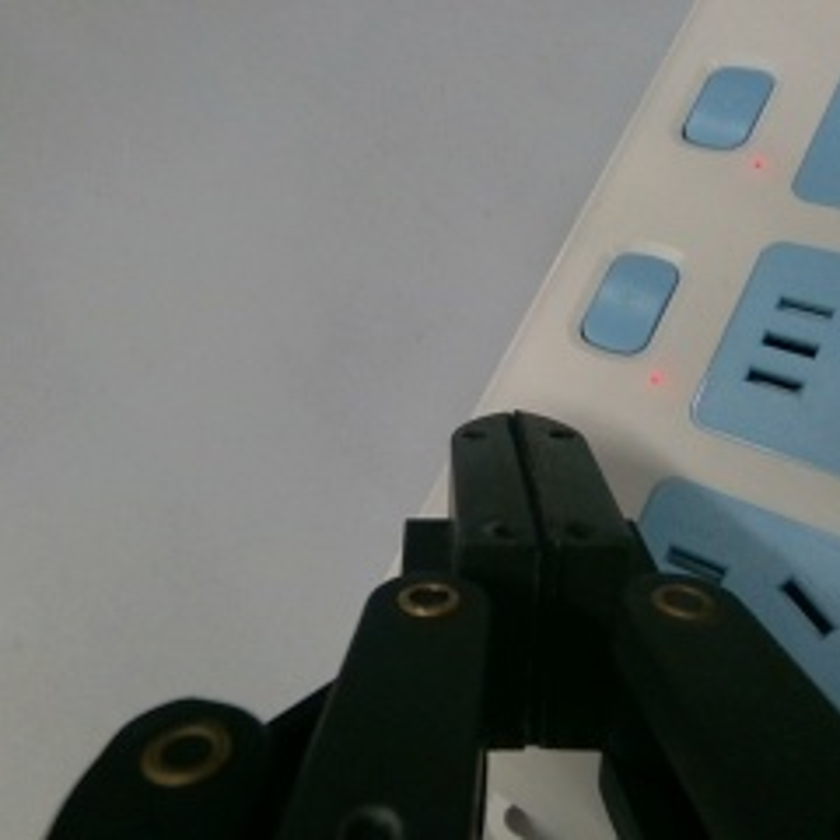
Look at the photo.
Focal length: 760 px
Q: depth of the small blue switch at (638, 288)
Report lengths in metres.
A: 0.123
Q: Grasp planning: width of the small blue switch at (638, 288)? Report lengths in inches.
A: 0.5
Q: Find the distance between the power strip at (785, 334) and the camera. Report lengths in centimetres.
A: 11.2
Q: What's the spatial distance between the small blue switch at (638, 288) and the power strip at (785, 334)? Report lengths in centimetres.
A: 2.3
